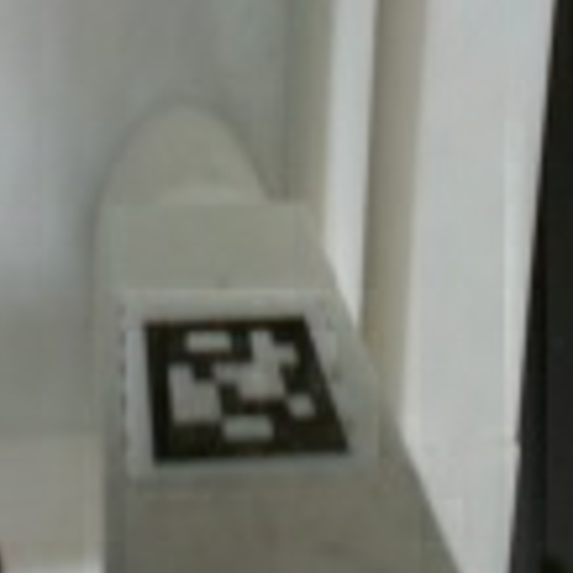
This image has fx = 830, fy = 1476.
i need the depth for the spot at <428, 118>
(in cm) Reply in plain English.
Seen from the camera, the spot at <428, 118> lies at a depth of 13.0cm.
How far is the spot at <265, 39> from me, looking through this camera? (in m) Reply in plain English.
The camera sees the spot at <265, 39> at a depth of 0.149m.
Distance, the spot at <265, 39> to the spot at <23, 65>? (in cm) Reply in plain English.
distance from the spot at <265, 39> to the spot at <23, 65> is roughly 4.3cm
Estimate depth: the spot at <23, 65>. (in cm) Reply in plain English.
The camera is separated from the spot at <23, 65> by 14.0cm.
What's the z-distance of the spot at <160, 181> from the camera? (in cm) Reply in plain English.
The distance from the camera to the spot at <160, 181> is 14.0cm.
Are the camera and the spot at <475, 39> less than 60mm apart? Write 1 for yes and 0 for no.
0
